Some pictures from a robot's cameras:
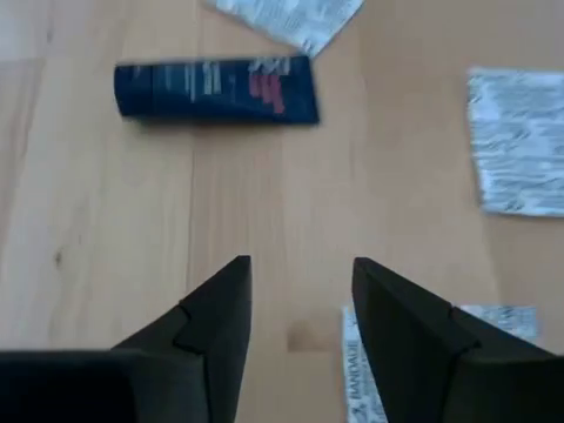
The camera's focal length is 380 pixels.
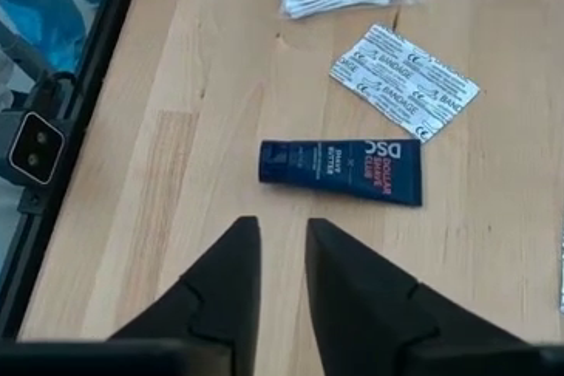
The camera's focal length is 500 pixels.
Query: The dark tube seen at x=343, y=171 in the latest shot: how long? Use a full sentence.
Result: The estimate for the length of the dark tube seen at x=343, y=171 in the latest shot is 102 mm.
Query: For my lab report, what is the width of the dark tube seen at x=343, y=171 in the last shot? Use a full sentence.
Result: To fit around the dark tube seen at x=343, y=171 in the last shot, the fingers should spread 35 mm.
